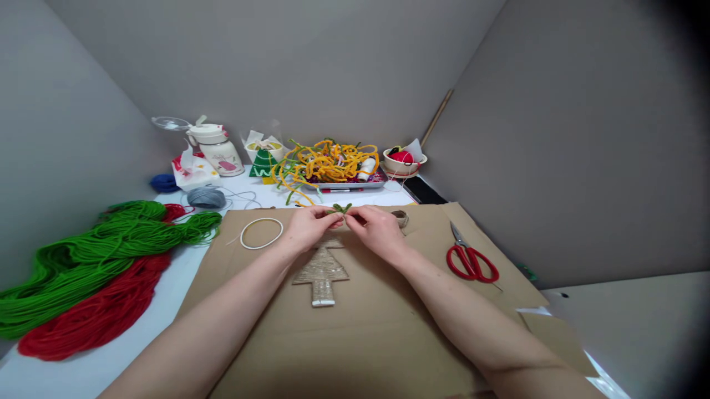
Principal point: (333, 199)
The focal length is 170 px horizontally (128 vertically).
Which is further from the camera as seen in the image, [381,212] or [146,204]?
[146,204]

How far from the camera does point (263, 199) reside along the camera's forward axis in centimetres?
45.9

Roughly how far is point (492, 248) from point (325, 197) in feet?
1.339

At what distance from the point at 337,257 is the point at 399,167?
1.290ft

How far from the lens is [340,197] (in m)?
0.486

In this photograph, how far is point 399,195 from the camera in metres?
0.511

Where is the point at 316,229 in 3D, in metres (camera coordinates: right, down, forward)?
(-0.027, 0.061, 0.269)

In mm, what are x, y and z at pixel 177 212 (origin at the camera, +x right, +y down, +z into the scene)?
(-361, 39, 398)

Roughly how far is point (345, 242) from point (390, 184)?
30.6cm

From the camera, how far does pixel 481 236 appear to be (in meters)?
0.395

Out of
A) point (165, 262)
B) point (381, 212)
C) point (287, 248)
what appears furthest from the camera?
point (165, 262)

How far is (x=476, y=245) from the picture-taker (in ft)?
1.241

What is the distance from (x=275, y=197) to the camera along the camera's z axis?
1.557 ft

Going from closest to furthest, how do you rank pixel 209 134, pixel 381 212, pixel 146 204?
pixel 381 212
pixel 146 204
pixel 209 134

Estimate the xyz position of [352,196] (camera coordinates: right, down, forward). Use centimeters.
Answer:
(5.2, -1.3, 49.5)

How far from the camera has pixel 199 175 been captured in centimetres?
45.0

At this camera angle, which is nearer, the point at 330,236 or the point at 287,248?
the point at 287,248

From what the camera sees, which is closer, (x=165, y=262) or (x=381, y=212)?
(x=381, y=212)

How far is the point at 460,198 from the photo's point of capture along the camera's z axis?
479 millimetres

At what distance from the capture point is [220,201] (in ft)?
1.345

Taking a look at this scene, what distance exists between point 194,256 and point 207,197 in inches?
6.33

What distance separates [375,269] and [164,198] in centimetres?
57.2

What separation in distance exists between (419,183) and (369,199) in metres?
0.245
